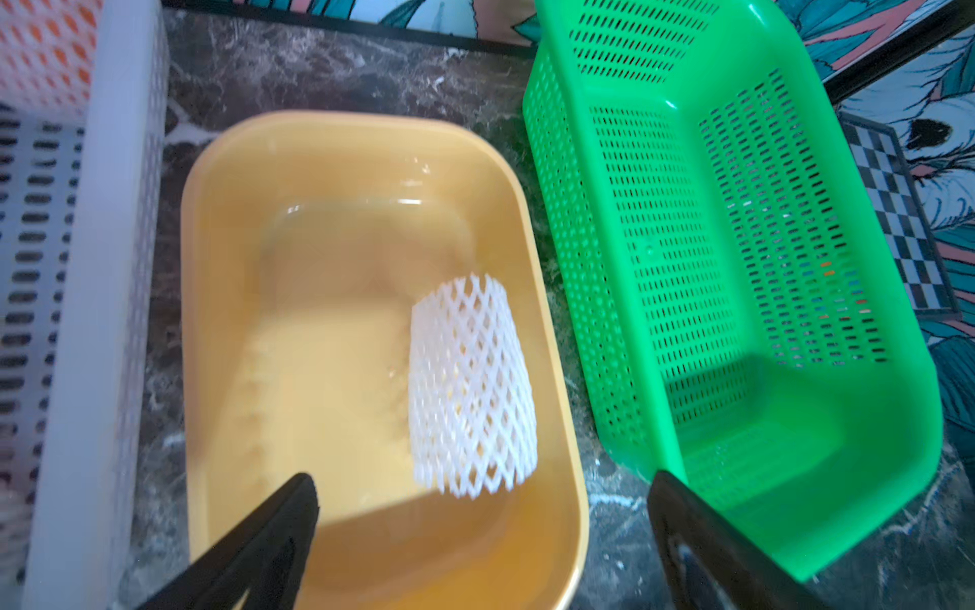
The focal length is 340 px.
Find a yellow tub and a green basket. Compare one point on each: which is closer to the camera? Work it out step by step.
Yellow tub: at (340, 210), depth ≈ 22.3 cm
Green basket: at (759, 369), depth ≈ 32.1 cm
Comparison: 22.3 < 32.1
Closer: yellow tub
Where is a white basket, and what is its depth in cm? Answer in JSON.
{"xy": [86, 331], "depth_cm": 9.4}
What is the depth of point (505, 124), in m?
0.291
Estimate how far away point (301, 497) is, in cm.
8.9
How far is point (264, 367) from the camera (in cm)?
19.1
